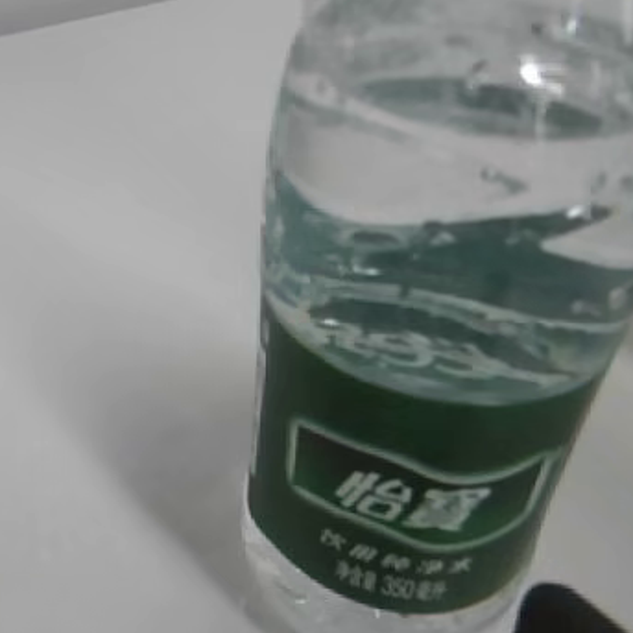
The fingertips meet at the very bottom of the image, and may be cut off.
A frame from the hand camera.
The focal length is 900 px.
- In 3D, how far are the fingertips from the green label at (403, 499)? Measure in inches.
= 1.1
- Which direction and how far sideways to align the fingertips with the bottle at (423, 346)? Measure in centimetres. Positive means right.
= 2.1
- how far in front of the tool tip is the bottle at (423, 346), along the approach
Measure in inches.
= 0.4
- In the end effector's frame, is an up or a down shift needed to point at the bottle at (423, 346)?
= up
